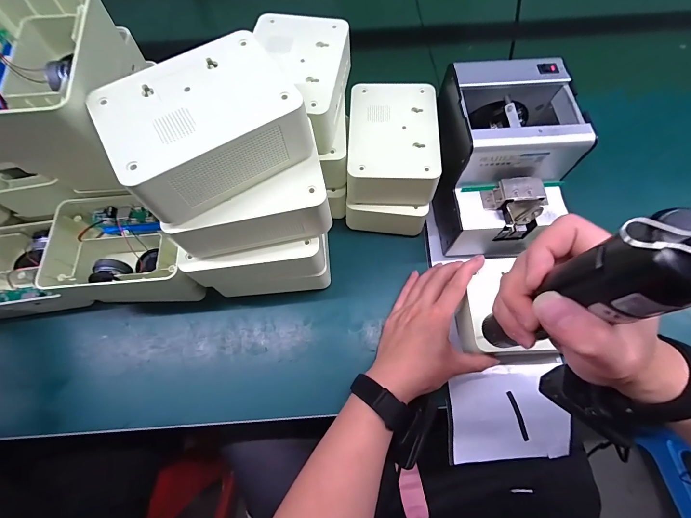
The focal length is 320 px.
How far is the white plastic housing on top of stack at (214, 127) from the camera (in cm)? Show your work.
Endpoints: (115, 175), (295, 85)
True size ≈ 16.1 cm
Size in pixels = sqrt((295 - 115)^2 + (175 - 85)^2) = 201 px
Depth = focal length * true size / size in pixels = 320 * 16.1 / 201 = 25.6 cm
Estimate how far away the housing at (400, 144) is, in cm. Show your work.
Endpoints: (393, 83), (393, 205)
True size ≈ 14.8 cm
Size in pixels = 205 - 83 = 122 px
Depth = focal length * true size / size in pixels = 320 * 14.8 / 122 = 38.8 cm
